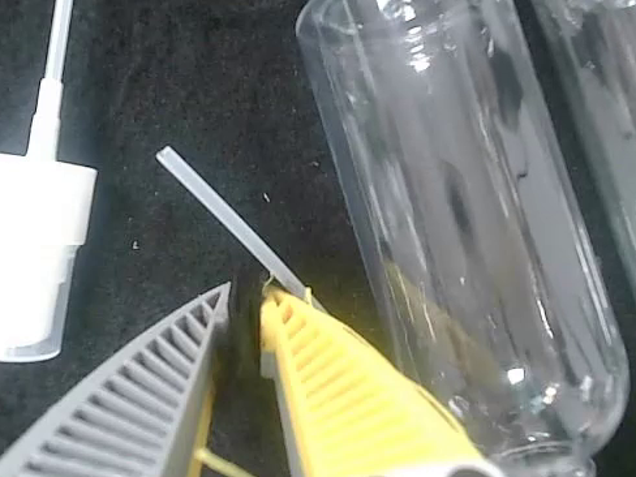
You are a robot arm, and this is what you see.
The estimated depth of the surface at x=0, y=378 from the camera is 5.5 in.
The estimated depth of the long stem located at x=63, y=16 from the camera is 5.7 in.
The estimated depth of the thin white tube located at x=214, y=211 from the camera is 5.6 in.
